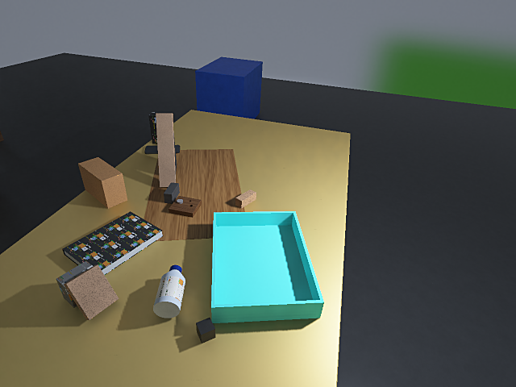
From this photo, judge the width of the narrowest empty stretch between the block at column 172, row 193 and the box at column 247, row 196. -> 20.5 cm
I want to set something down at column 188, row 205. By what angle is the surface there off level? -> 1°
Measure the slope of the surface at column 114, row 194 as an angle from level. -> 90°
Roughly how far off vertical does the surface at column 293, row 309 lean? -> 0°
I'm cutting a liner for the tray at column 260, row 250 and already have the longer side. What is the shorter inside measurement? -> 23.3 cm
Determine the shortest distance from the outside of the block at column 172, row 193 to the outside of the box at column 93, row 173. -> 12.4 cm
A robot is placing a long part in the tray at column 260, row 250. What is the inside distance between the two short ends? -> 32.2 cm
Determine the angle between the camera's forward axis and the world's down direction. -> 57°
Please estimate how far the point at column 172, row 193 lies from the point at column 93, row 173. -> 24.7 cm
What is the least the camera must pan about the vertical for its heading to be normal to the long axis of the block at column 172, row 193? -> 83°
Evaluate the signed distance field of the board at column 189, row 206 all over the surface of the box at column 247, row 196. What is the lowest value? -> 11.3 cm
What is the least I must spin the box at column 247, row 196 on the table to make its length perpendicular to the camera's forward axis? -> 50°
